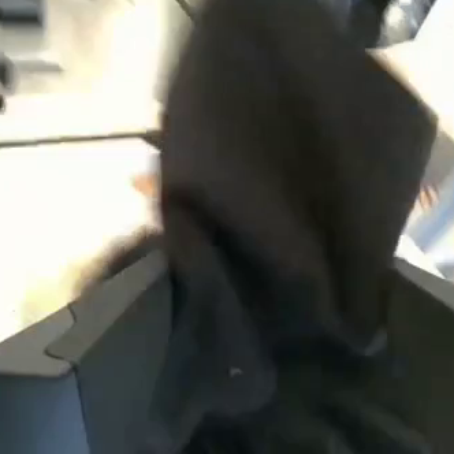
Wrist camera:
Question: To line the hand up with the black garment at column 298, row 133, how far left or right, and how far up or down? Answer in a sentence.
Answer: I'd say 0 cm to the right and 4 cm up.

